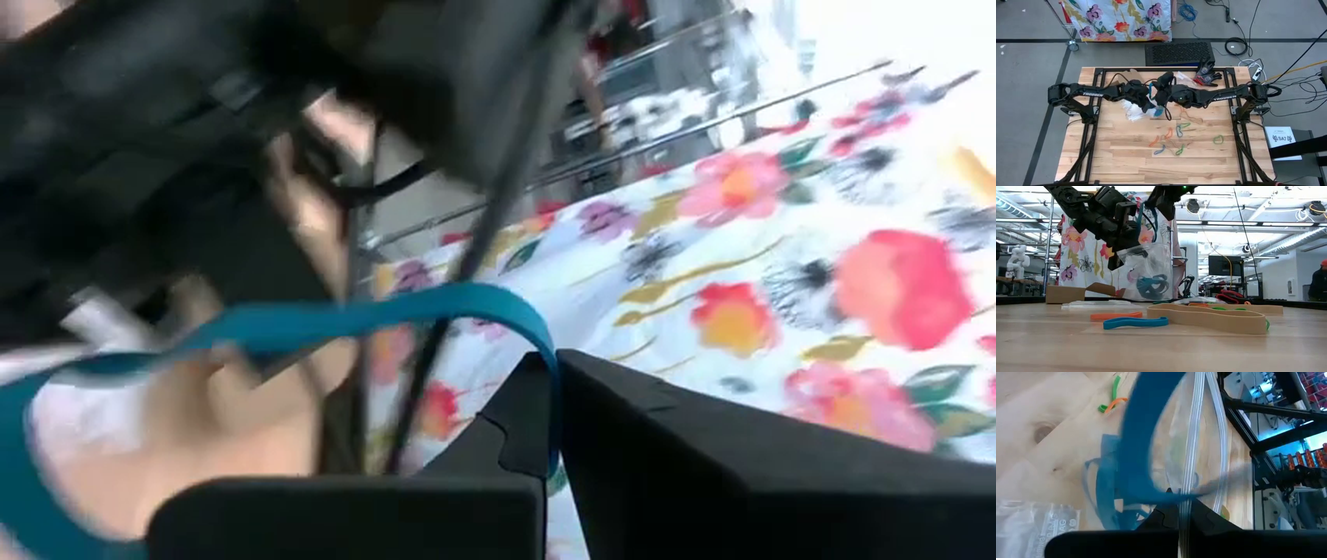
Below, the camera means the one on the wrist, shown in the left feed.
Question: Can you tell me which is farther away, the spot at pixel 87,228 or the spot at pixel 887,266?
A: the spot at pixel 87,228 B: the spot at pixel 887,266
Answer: B: the spot at pixel 887,266

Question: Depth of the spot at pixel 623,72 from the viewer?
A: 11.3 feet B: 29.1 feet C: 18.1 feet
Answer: A: 11.3 feet

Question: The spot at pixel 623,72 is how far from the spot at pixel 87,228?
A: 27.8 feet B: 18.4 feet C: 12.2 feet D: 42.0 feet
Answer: C: 12.2 feet

